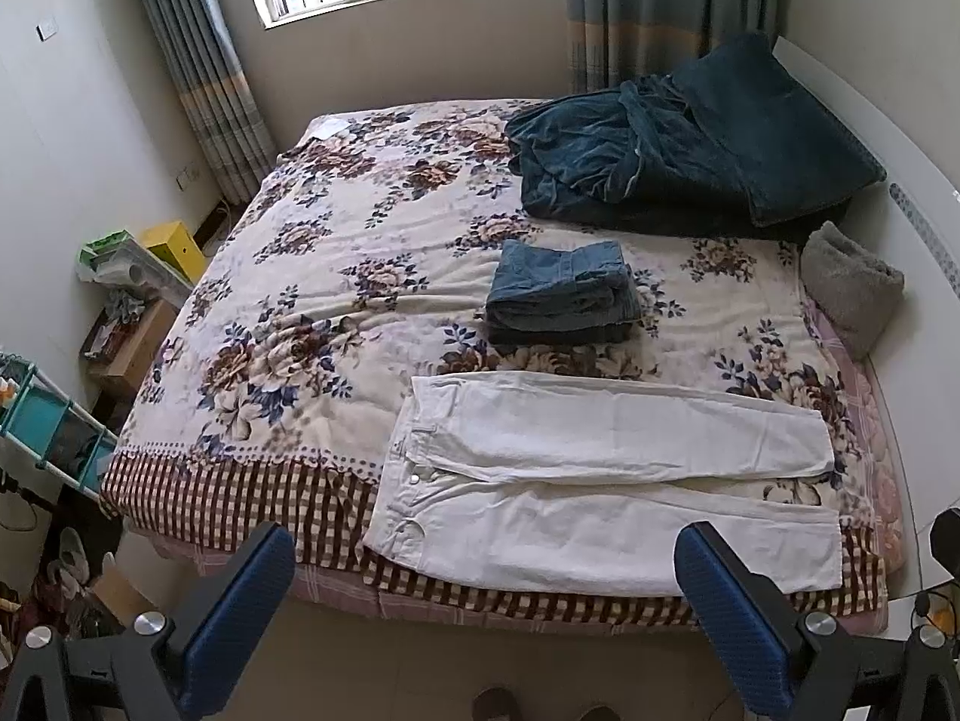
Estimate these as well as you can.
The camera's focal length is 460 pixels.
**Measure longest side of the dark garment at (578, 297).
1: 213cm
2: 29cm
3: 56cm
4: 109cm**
2

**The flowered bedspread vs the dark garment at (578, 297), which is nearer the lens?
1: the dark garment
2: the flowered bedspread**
1

